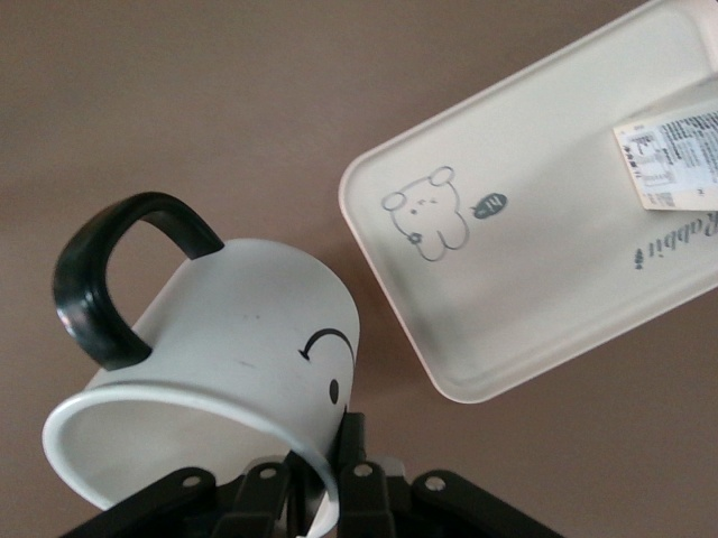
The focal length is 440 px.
Depth estimate for the cup at (220, 360), please.
(A) 21.8 inches
(B) 4.8 inches
(C) 10.2 inches
(B)

Depth estimate for the surface at (611, 436), please.
(A) 20.7 inches
(B) 14.8 inches
(B)

Depth estimate for the surface at (343, 296), please.
(A) 7.0 inches
(B) 32.3 inches
(C) 69.4 inches
(D) 15.0 inches
(A)

Depth estimate for the surface at (500, 516), please.
(A) 2.2 inches
(B) 3.8 inches
(B)

